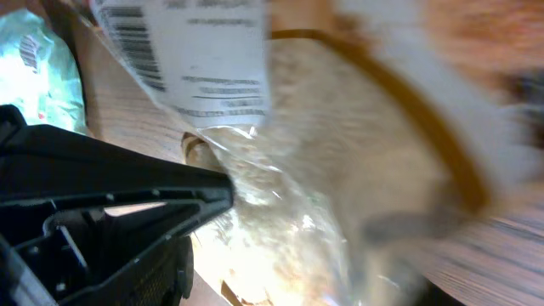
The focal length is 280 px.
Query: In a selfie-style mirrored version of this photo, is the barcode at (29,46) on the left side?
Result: No
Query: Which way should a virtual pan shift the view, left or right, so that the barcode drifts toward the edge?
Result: Right
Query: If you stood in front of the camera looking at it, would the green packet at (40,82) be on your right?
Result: Yes
